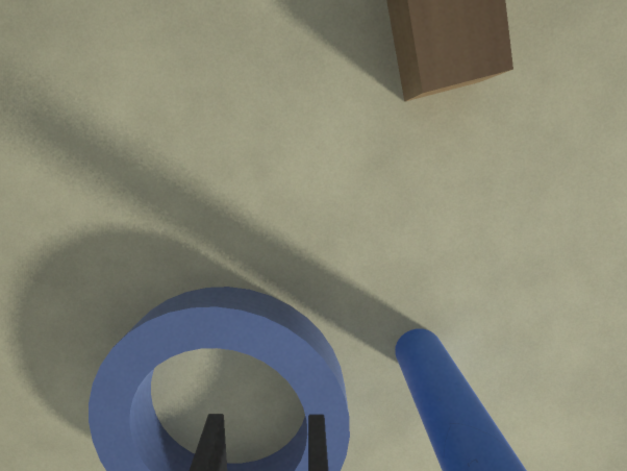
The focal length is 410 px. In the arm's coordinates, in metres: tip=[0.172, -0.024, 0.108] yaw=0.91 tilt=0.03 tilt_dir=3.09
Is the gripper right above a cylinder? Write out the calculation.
Cylinder: pixel (460, 425)
Spot straight below the gripper: (281, 350)
Error right in the picture ≈ 0.056 m
Error up in the picture ≈ -0.002 m
Picture right, in the arm's axes = (cos(yaw), sin(yaw)) = (cos(0.91), sin(0.91)) = (0.614, 0.790)
Picture up, in the arm's axes = (-sin(yaw), cos(yaw)) = (-0.790, 0.614)
Move = error right * picture right + error up * picture up = 0.056 * (0.614, 0.790) + (-0.002) * (-0.790, 0.614) = (0.036, 0.043) m
Goal = tip + move = (0.172, -0.024) + (0.036, 0.043) = (0.208, 0.019) m
Distance to move = sqrt(0.036^2 + 0.043^2) = 0.056 m
Lined up (within 0.02 m)? 0.056 >= 0.02, so no
